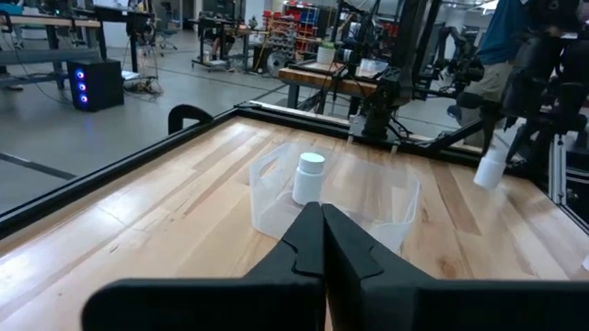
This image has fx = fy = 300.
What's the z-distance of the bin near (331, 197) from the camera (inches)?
19in
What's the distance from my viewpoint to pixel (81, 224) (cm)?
35cm
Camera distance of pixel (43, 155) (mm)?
2194mm
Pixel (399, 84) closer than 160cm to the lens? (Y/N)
Y
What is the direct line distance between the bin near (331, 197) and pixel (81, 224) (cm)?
35cm
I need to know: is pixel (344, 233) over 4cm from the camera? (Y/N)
Y
